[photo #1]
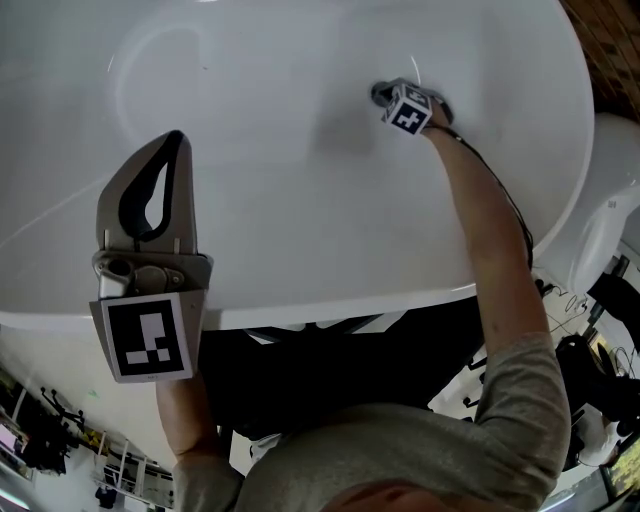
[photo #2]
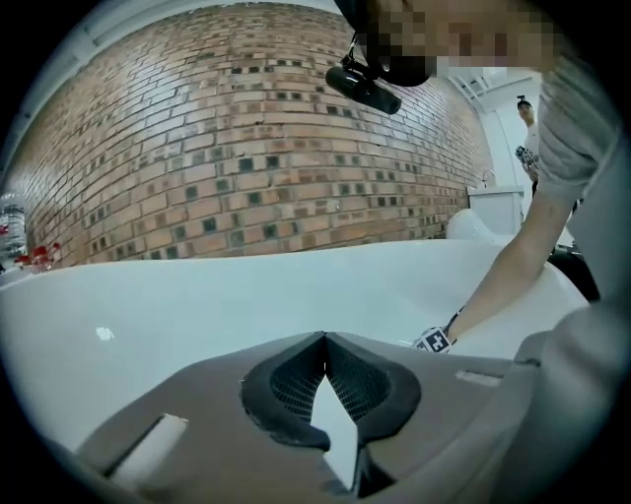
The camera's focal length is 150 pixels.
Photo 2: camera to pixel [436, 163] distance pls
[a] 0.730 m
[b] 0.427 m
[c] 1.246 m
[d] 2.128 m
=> [a] 0.730 m
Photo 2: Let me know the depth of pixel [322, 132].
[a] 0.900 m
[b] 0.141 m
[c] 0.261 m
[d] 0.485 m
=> [d] 0.485 m
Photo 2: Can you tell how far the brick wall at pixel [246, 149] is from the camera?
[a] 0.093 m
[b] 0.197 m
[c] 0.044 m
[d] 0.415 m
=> [d] 0.415 m
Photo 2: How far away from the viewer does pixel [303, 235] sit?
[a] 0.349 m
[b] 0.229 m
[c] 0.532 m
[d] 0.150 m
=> [c] 0.532 m
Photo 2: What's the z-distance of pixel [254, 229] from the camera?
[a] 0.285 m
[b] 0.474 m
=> [b] 0.474 m
